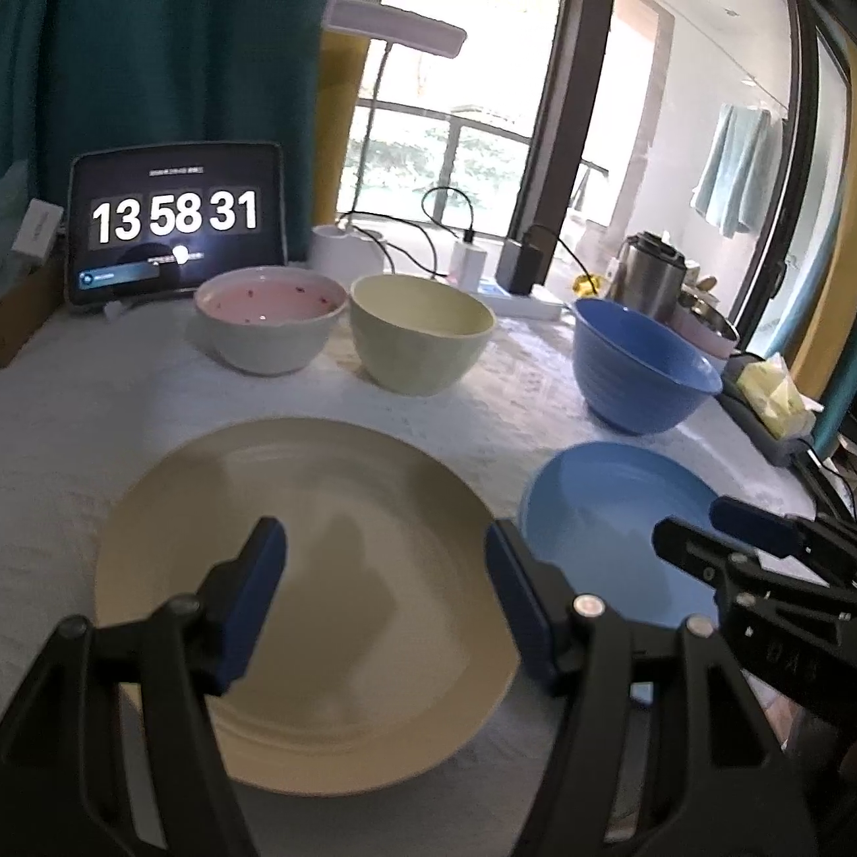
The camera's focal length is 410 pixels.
Prompt: To move the tablet closer to the middle of the picture, which way would it have to go, left or right?
Options: left | right
Response: right

Prompt: If you ran np.flipud on the photo, which side would the tablet appear on, right or left?
Options: left | right
Response: left

